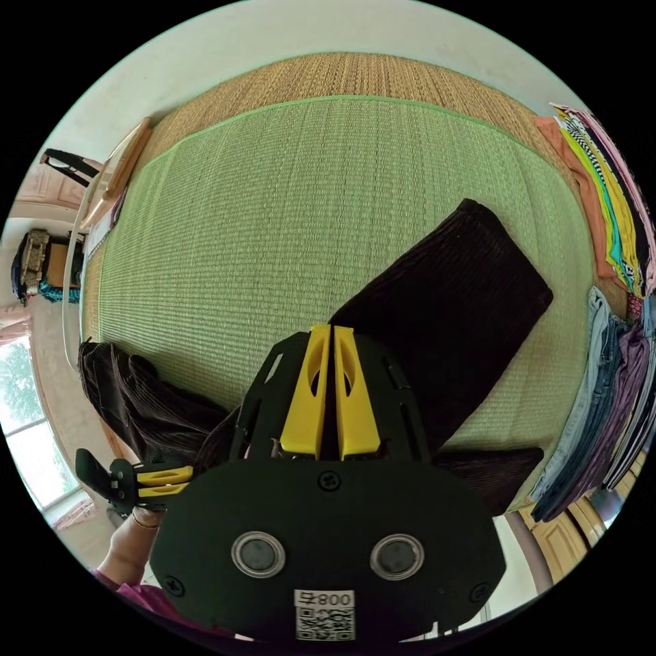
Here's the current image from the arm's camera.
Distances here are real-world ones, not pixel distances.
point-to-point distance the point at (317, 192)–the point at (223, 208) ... 16.6 centimeters
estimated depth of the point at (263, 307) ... 26.2 centimeters
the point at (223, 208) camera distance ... 25.6 centimeters
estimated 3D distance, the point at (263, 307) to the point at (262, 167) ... 24.2 centimeters
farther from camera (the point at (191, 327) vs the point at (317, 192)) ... the point at (191, 327)
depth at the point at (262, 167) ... 23.7 centimeters
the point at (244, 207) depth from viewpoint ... 25.0 centimeters
